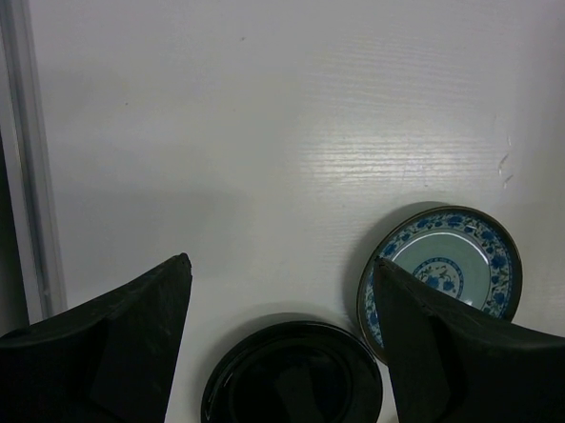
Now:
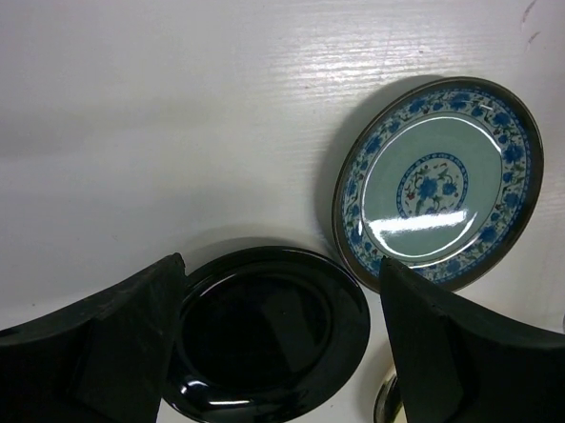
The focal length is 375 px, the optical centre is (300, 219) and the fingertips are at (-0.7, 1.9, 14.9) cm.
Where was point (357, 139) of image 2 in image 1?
[378, 245]
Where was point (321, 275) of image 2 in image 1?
[343, 348]
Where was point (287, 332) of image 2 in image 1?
[314, 396]
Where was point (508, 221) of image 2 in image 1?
[497, 315]
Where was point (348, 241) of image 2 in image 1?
[367, 322]
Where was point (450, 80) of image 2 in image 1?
[446, 208]
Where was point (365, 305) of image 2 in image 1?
[379, 377]
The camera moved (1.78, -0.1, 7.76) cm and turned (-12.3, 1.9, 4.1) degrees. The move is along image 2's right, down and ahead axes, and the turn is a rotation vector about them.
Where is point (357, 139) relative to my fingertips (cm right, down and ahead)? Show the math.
Same point in image 1: (378, 245)
Lens distortion: small
With the camera's turn undone = (378, 245) rotated by (12.3, -1.9, -4.1) degrees = (365, 159)
Parallax in y = 159 - 139 = 20 px
Pixels from centre = 159 - 219 = -60 px
Depth = (focal length * move down - pixels from centre * move ahead) / parallax = (375 * (-0.1) - (-60) * 7.76) / 20 = (-37.5 - (-465.6)) / 20 = 428.1 / 20 = 21.4 cm
Right of the camera = (x - centre x) * depth / focal length = (357 - 300) * 21.4 / 375 = 3.3 cm
Down from the camera = (y - centre y) * depth / focal length = (139 - 219) * 21.4 / 375 = -4.6 cm
From the fingertips = (right, down, depth) - fingertips = (3.3, -4.6, 21.4) - (-0.7, 1.9, 14.9) = (4.0, -6.5, 6.5) cm
Between the fingers? no
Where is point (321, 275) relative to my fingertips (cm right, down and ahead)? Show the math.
Same point in image 1: (343, 348)
Lens distortion: small
With the camera's turn undone = (343, 348) rotated by (12.3, -1.9, -4.1) degrees = (335, 260)
Parallax in y = 260 - 275 = -15 px
Pixels from centre = 260 - 219 = 41 px
Depth = (focal length * move down - pixels from centre * move ahead) / parallax = (375 * (-0.1) - 41 * 7.76) / (-15) = (-37.5 - 318.16) / (-15) = -355.66 / (-15) = 23.7 cm
Right of the camera = (x - centre x) * depth / focal length = (321 - 300) * 23.7 / 375 = 1.3 cm
Down from the camera = (y - centre y) * depth / focal length = (275 - 219) * 23.7 / 375 = 3.5 cm
From the fingertips = (right, down, depth) - fingertips = (1.3, 3.5, 23.7) - (-0.7, 1.9, 14.9) = (2.0, 1.6, 8.8) cm
Between the fingers? no
